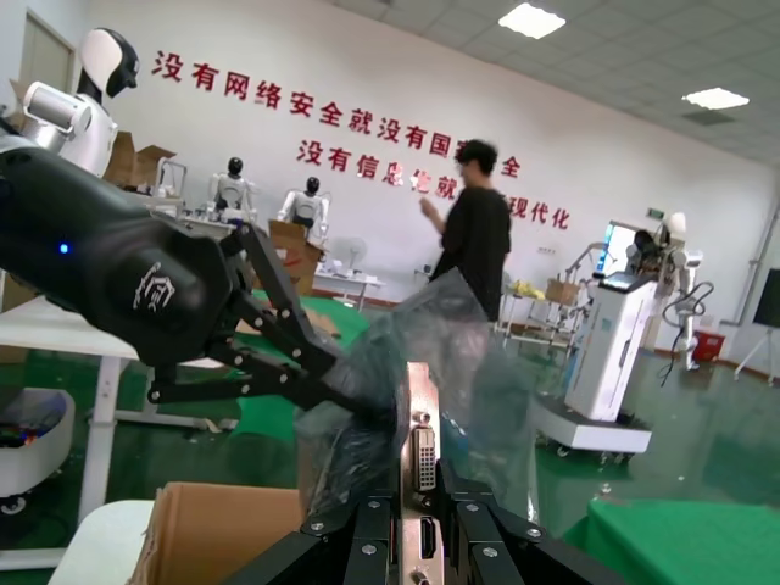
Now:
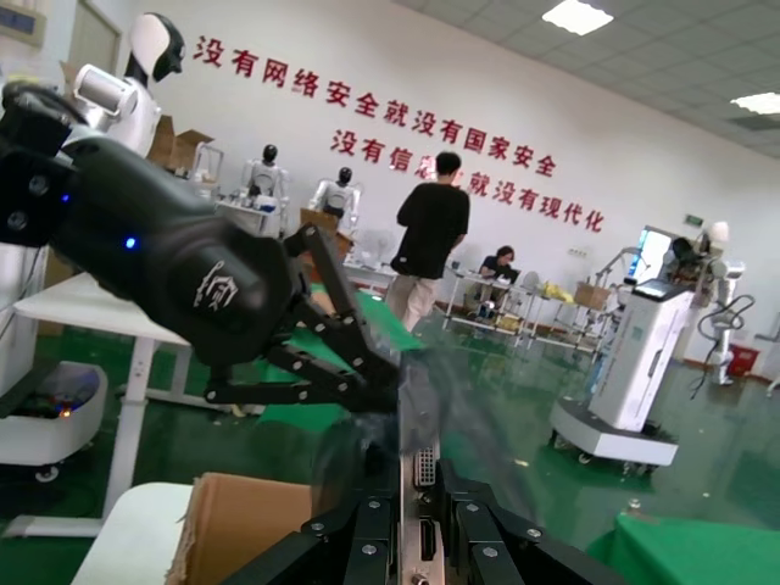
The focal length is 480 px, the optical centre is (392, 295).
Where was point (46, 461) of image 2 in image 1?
[13, 492]
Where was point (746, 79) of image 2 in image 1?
[694, 76]
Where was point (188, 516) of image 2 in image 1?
[151, 525]
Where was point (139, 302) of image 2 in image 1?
[80, 310]
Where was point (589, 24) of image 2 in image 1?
[544, 28]
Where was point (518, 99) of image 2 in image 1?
[480, 103]
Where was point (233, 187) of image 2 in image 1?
[199, 201]
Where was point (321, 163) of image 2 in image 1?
[288, 174]
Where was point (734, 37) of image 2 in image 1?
[679, 37]
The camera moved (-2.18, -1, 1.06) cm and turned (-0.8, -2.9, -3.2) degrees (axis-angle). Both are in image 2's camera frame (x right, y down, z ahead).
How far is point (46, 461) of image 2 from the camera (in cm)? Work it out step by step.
Match in image 1: (13, 492)
Lens distortion: small
With the camera's turn undone = (13, 492) rotated by (0.8, 2.9, 3.2) degrees = (43, 457)
Shift in y = 457 - 461 = -4 px, too small to triangulate
Estimated depth ≈ 150.6 cm
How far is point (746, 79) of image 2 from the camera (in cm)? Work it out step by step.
Match in image 1: (694, 76)
Lens distortion: small
With the camera's turn undone = (694, 76) rotated by (0.8, 2.9, 3.2) degrees = (744, 79)
Shift in x = 744 - 746 = -2 px, too small to triangulate
Estimated depth ≈ 511.3 cm
